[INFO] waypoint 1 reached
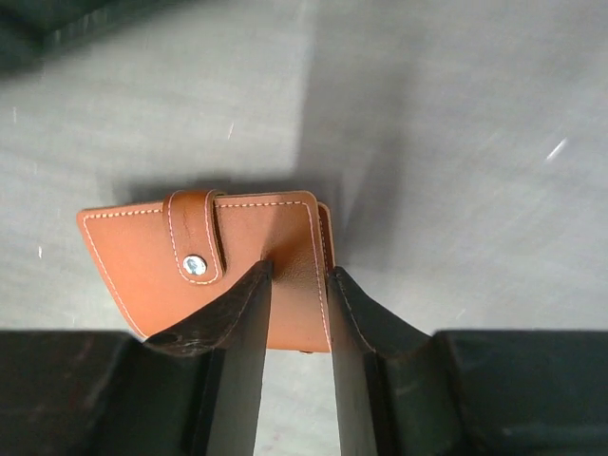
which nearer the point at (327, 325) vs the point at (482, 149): The point at (482, 149)
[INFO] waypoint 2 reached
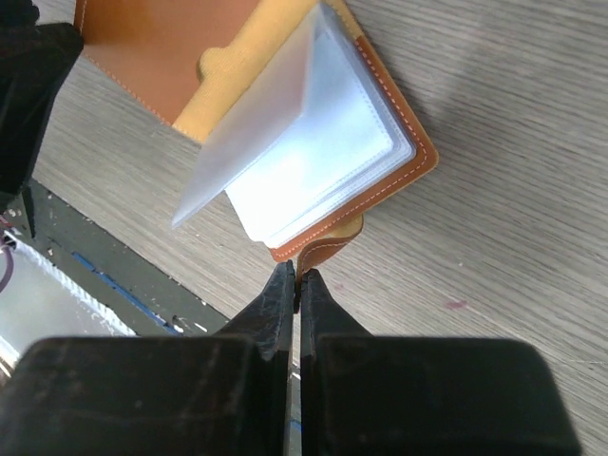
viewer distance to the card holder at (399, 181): 14.8 centimeters
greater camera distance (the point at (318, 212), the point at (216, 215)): The point at (216, 215)
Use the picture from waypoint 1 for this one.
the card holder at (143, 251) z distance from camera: 16.0 centimeters
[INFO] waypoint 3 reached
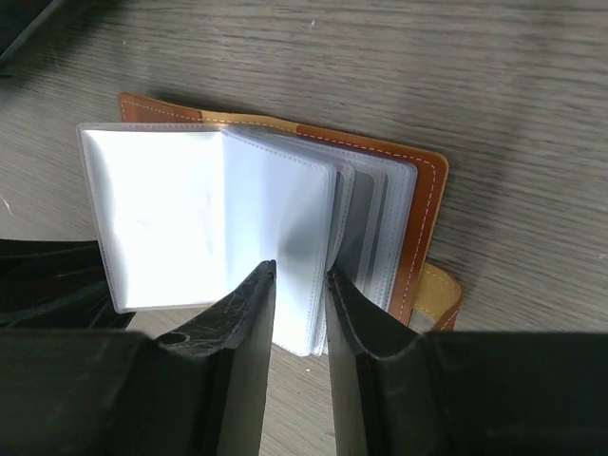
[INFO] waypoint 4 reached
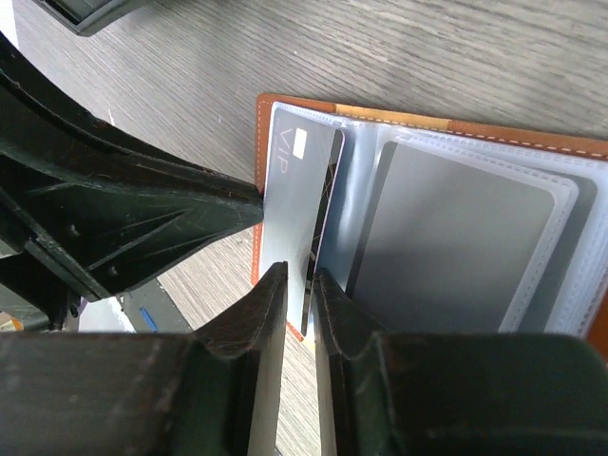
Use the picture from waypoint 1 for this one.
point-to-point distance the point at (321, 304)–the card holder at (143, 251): 8.0 centimeters
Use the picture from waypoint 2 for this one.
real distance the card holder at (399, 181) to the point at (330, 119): 3.7 centimeters
